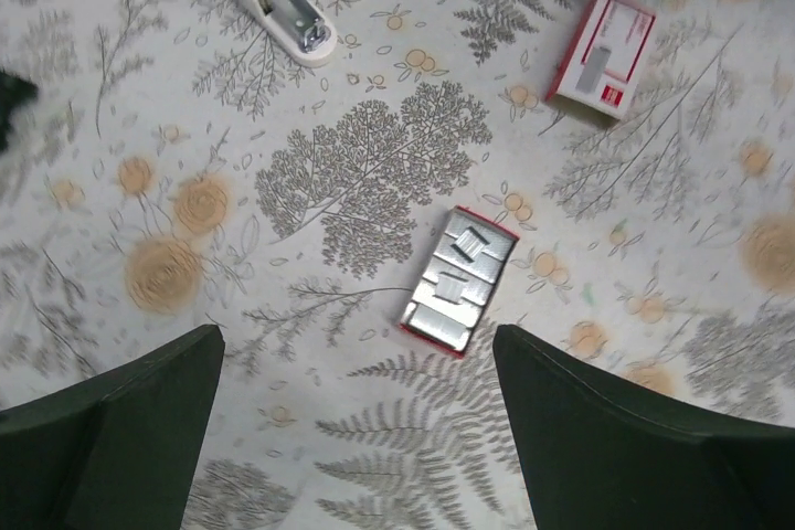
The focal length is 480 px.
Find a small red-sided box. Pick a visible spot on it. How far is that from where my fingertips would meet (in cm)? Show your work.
Where the fingertips would meet: pixel (360, 329), depth: about 14.9 cm
Small red-sided box: pixel (611, 49), depth: about 24.7 cm
Ahead = object depth - fingertip depth = 24.7 - 14.9 = 9.8 cm
Right of the fingertips: about 13.0 cm
Down from the fingertips: about -13.5 cm
Distance = sqrt(ahead^2 + right^2 + down^2) = sqrt(9.8^2 + 13.0^2 + (-13.5)^2) = 21.1 cm
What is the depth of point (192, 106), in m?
0.256
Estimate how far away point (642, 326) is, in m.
0.245
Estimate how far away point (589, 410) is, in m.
0.087
